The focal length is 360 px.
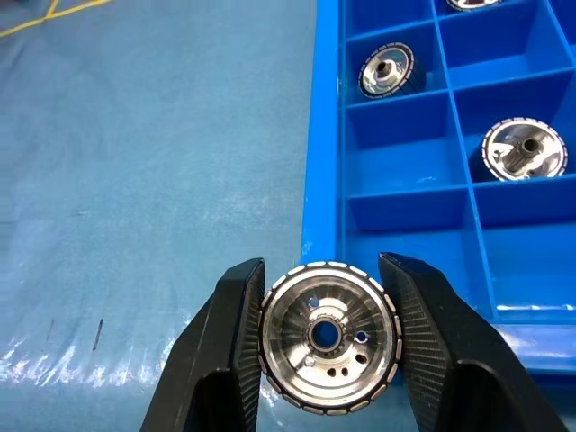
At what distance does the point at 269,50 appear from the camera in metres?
0.287

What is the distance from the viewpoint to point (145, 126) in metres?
0.296

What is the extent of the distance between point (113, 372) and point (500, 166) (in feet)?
0.749

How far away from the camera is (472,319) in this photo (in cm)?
6.9

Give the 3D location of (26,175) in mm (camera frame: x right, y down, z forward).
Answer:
(-235, -39, 316)

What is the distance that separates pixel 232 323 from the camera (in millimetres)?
73

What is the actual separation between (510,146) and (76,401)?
0.868 ft

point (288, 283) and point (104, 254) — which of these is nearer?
point (288, 283)

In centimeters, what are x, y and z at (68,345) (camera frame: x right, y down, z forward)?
(-13.7, 8.0, 22.0)

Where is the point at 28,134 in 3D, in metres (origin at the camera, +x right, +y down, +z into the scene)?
(-0.254, -0.082, 0.344)

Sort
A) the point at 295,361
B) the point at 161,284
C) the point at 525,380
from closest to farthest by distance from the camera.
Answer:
the point at 525,380
the point at 295,361
the point at 161,284

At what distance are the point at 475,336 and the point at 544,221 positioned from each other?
12.4cm

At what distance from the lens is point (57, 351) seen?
22.0cm

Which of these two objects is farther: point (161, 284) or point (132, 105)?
point (132, 105)

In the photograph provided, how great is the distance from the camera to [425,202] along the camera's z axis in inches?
5.92

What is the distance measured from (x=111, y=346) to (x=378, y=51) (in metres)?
0.227

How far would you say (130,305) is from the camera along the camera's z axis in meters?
0.219

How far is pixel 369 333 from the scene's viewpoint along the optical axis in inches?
3.54

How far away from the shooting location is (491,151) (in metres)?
0.155

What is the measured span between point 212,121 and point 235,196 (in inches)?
2.94

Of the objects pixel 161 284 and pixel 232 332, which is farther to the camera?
pixel 161 284

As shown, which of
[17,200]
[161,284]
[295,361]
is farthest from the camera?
[17,200]

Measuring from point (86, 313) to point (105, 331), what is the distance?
0.022 meters
